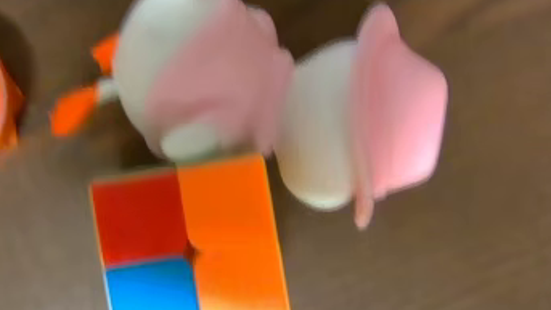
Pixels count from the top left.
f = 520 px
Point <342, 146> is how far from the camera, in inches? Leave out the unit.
6.1
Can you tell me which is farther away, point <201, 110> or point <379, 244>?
point <379, 244>
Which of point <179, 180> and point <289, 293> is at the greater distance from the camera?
point <289, 293>
